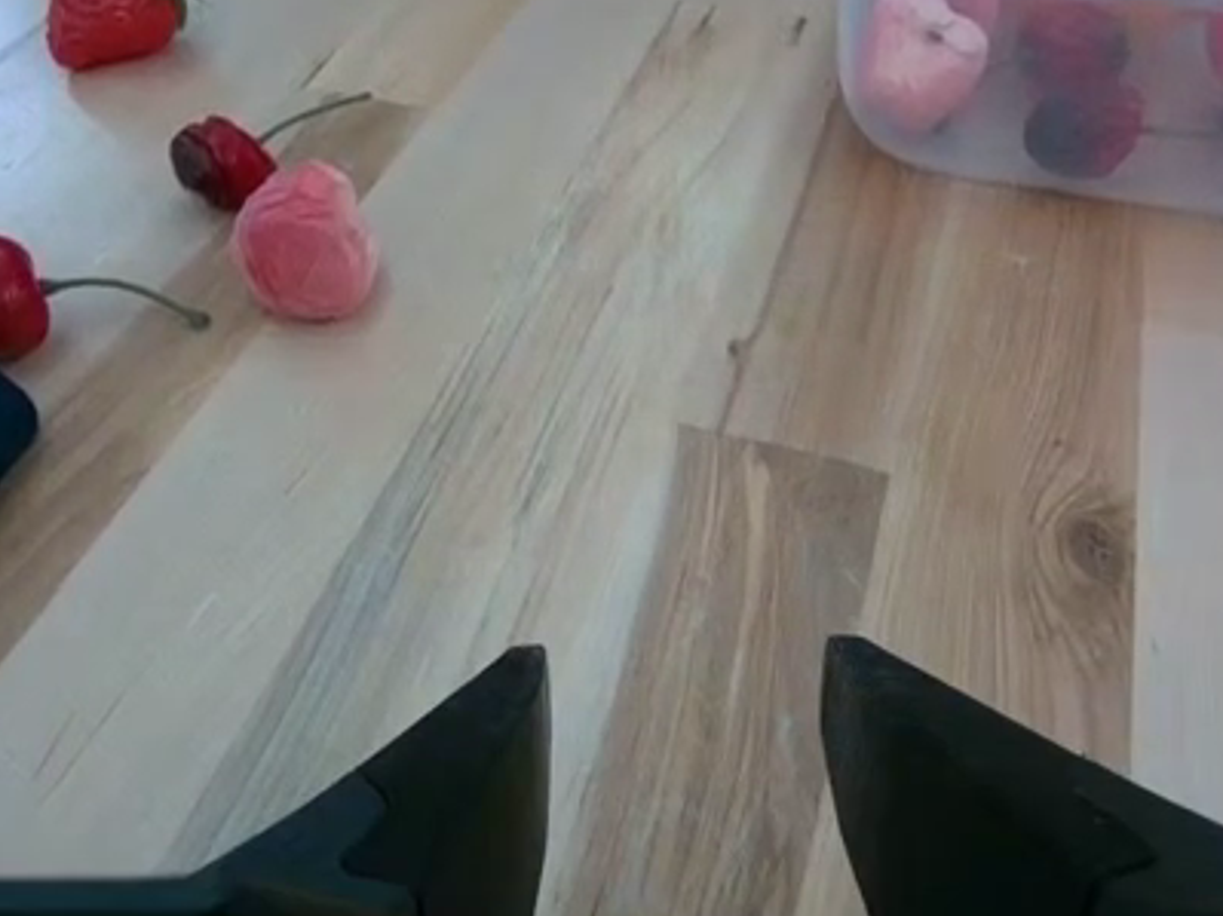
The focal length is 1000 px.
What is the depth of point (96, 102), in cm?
26.3
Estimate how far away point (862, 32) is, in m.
0.222
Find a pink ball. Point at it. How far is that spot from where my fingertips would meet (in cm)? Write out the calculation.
Where the fingertips would meet: pixel (681, 686), depth ≈ 11.0 cm
Pink ball: pixel (304, 243), depth ≈ 19.6 cm
Ahead = object depth - fingertip depth = 19.6 - 11.0 = 8.6 cm
Right of the fingertips ≈ -6.6 cm
Down from the fingertips ≈ -7.2 cm
Total distance = sqrt(ahead^2 + right^2 + down^2) = sqrt(8.6^2 + (-6.6)^2 + (-7.2)^2) = 13.0 cm
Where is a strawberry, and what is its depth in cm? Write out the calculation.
Pixel: (127, 26)
Edges: (50, 10), (185, 10)
Span in pixels = 185 - 50 = 135 px
True span ≈ 3.4 cm
Depth = focal length * true span / span in pixels = 1000 * 3.4 / 135 = 25.2 cm
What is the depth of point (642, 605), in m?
0.167
